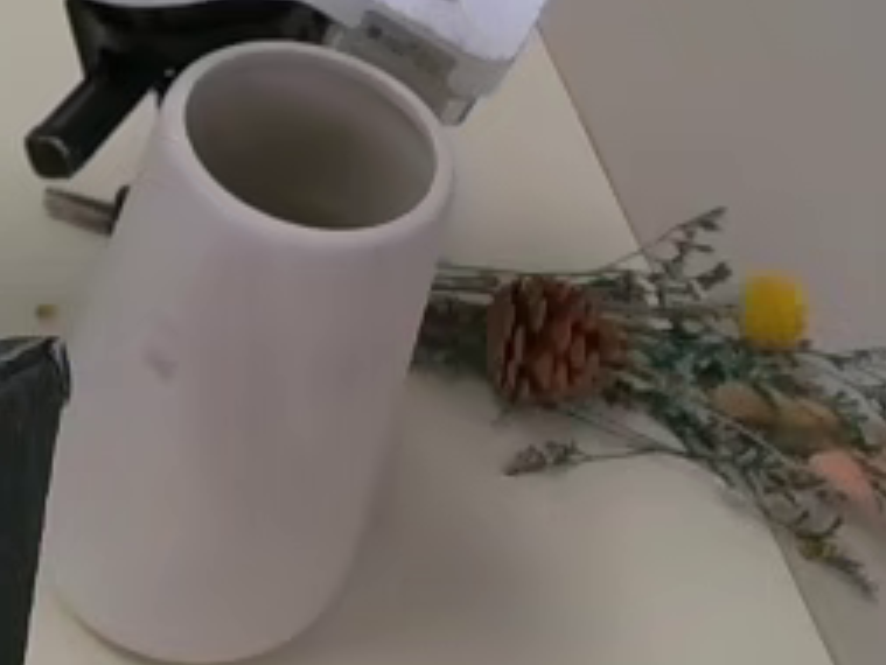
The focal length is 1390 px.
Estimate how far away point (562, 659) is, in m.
0.377
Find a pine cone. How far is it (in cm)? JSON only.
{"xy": [555, 344], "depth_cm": 40.7}
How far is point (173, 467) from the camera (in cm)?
29.3
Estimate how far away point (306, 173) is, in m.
0.294
